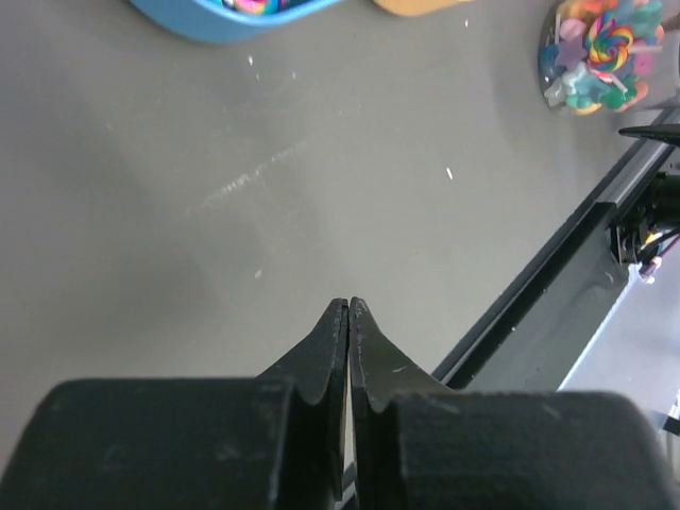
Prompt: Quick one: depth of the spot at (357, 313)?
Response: 0.126 meters

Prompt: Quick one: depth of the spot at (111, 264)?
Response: 0.156 meters

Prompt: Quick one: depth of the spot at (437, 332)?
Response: 0.290 meters

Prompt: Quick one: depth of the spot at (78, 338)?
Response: 0.154 meters

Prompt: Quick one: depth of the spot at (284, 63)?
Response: 0.183 meters

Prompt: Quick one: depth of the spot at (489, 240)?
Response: 0.308 meters

